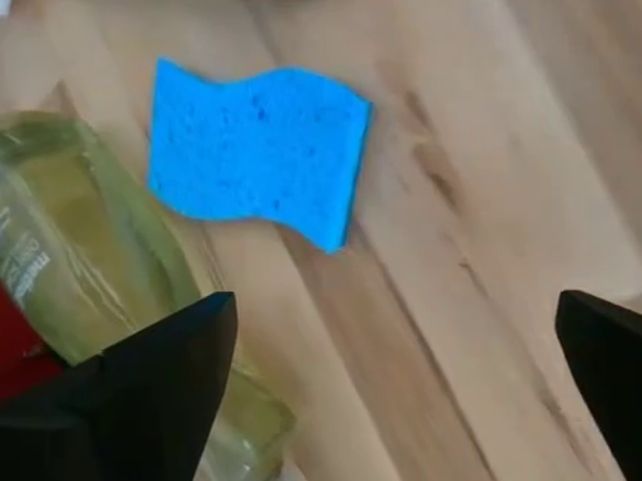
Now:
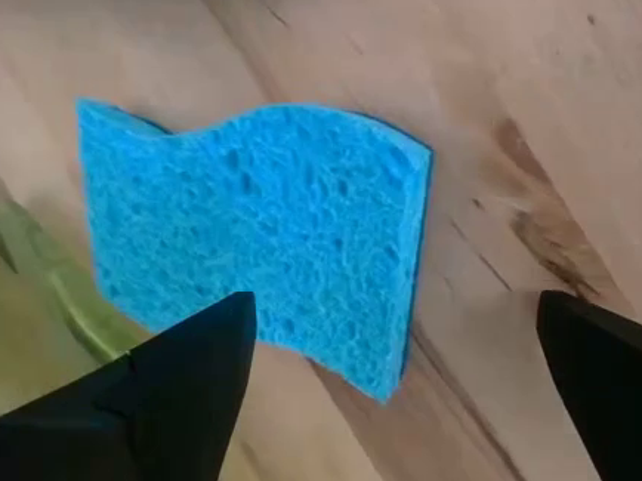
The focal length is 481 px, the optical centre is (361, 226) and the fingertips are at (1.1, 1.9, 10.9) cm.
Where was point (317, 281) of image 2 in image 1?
[298, 176]
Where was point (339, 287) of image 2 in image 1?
[311, 180]
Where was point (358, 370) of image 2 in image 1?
[314, 233]
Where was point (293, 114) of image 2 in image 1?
[294, 76]
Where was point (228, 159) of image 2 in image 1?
[252, 100]
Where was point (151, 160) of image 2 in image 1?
[203, 98]
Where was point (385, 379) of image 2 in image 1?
[332, 240]
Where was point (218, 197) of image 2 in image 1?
[242, 123]
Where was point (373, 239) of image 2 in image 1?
[333, 151]
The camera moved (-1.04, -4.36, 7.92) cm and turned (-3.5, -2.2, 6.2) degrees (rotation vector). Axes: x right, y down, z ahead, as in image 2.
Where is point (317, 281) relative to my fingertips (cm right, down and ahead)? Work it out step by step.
Same point in image 1: (298, 176)
Lens distortion: small
With the camera's turn undone = (298, 176) rotated by (3.5, 2.2, -6.2) degrees = (310, 153)
Disparity in y = 153 - 281 = -128 px
Pixels from centre = 153 - 226 = -73 px
Depth = (focal length * move down - pixels from centre * move ahead) / disparity = (481 * (-4.36) - (-73) * 7.92) / (-128) = (-2097.16 - (-578.16)) / (-128) = -1519 / (-128) = 11.9 cm
Right of the camera = (x - centre x) * depth / focal length = (317 - 361) * 11.9 / 481 = -1.1 cm
Down from the camera = (y - centre y) * depth / focal length = (281 - 226) * 11.9 / 481 = 1.4 cm
From the fingertips = (right, down, depth) - fingertips = (-1.1, 1.4, 11.9) - (1.1, 1.9, 10.9) = (-2.2, -0.5, 1.0) cm
Between the fingers? maybe
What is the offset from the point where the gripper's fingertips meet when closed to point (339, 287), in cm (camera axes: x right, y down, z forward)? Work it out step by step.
Same point in image 1: (311, 180)
Lens distortion: small
With the camera's turn undone = (311, 180) rotated by (3.5, 2.2, -6.2) degrees = (323, 155)
Disparity in y = 155 - 287 = -132 px
Pixels from centre = 155 - 226 = -71 px
Depth = (focal length * move down - pixels from centre * move ahead) / disparity = (481 * (-4.36) - (-71) * 7.92) / (-132) = (-2097.16 - (-562.32)) / (-132) = -1534.84 / (-132) = 11.6 cm
Right of the camera = (x - centre x) * depth / focal length = (339 - 361) * 11.6 / 481 = -0.5 cm
Down from the camera = (y - centre y) * depth / focal length = (287 - 226) * 11.6 / 481 = 1.5 cm
From the fingertips = (right, down, depth) - fingertips = (-0.5, 1.5, 11.6) - (1.1, 1.9, 10.9) = (-1.6, -0.4, 0.7) cm
Between the fingers? maybe
